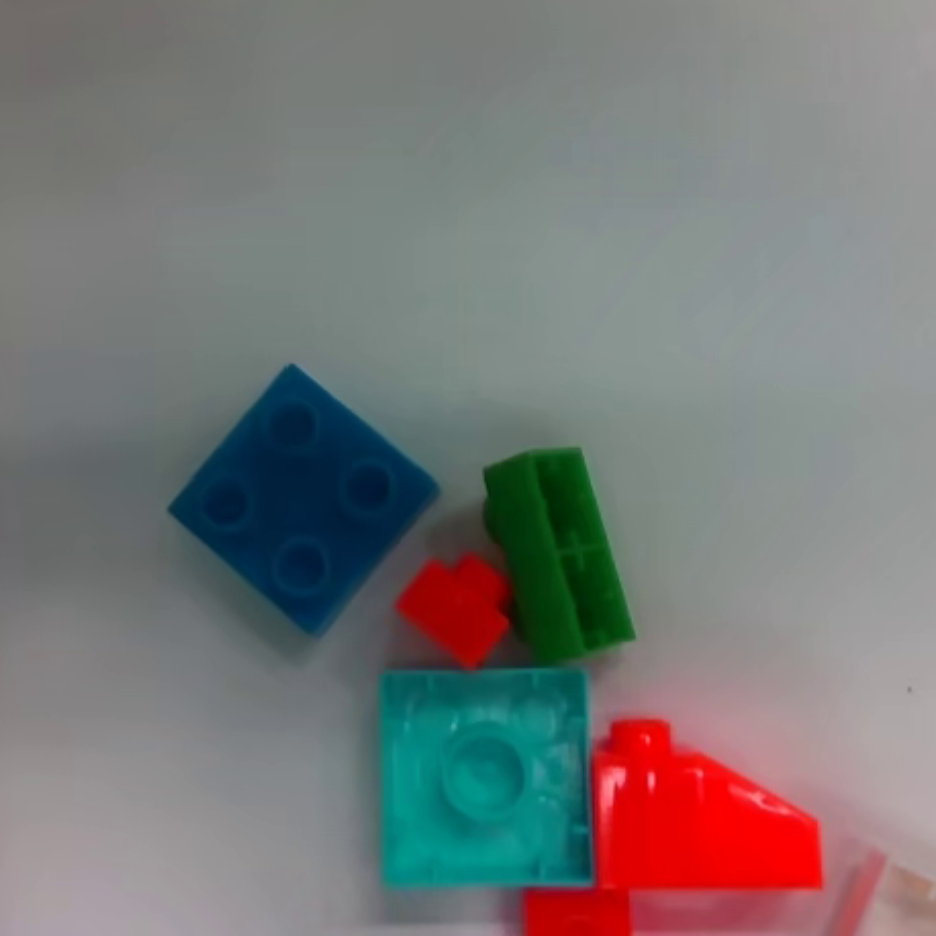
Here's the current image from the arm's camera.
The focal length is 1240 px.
I'd like to know the width of the blue block at [305, 497].
a) 0.008 meters b) 0.031 meters c) 0.004 meters d) 0.016 meters

b)

Okay, and how long is the green block at [542, 507]?
a) 0.030 meters b) 0.014 meters

a)

i need the depth for the blue block at [305, 497]
a) 0.735 meters b) 0.191 meters c) 0.098 meters d) 0.375 meters

b)

Tell me the distance from the viewpoint to the green block at [542, 507].
a) 0.093 meters b) 0.183 meters

b)

